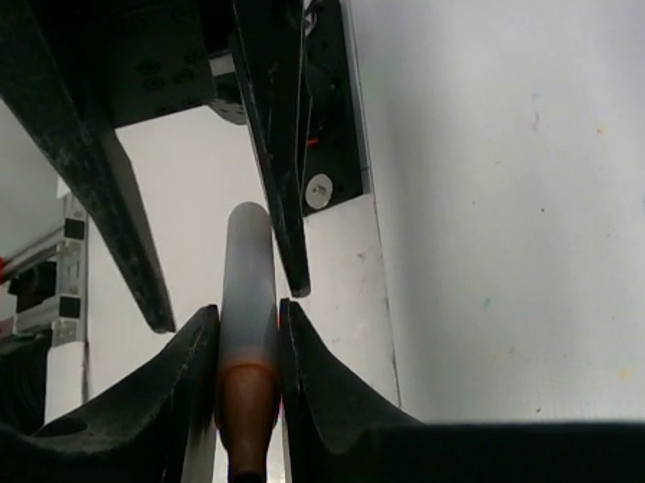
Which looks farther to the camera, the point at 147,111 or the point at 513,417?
the point at 513,417

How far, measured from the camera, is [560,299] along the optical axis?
0.34 meters

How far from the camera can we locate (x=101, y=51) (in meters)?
0.16

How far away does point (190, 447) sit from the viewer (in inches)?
3.11

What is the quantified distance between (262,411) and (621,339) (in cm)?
26.8

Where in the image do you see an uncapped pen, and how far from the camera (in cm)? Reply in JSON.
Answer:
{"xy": [246, 249], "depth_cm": 16.3}

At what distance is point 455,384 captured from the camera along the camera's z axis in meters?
0.38

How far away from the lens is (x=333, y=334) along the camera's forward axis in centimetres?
44.9

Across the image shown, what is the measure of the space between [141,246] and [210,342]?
5.3 centimetres

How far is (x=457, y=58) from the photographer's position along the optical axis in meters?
0.42

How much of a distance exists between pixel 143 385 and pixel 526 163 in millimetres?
331

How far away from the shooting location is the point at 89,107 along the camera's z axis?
5.64 inches

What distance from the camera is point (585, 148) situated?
1.140 feet

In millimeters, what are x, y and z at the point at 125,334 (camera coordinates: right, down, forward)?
(-237, 112, 670)

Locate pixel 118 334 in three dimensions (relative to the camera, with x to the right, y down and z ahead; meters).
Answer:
(-0.250, 0.114, 0.681)

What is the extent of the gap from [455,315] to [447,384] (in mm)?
45

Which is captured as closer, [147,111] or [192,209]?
[147,111]

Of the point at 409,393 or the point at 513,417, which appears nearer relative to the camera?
the point at 513,417
